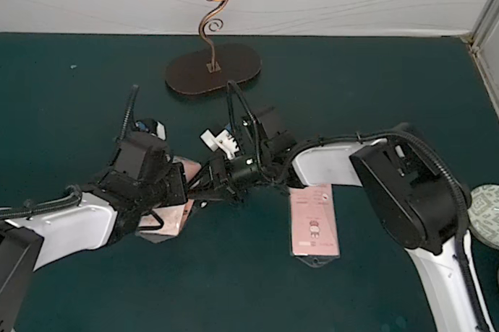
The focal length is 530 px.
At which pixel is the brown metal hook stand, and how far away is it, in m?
(224, 68), 1.168 m
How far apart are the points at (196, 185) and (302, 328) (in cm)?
29.7
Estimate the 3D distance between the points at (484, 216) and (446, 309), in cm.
37.9
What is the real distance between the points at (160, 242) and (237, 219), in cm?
15.9
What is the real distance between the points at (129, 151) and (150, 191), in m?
0.088
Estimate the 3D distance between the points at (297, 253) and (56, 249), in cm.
48.2
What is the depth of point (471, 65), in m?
1.208
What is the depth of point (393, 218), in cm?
60.3
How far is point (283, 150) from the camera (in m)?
0.859
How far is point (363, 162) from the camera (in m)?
0.618
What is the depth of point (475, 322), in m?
0.632
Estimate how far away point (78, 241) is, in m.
0.606
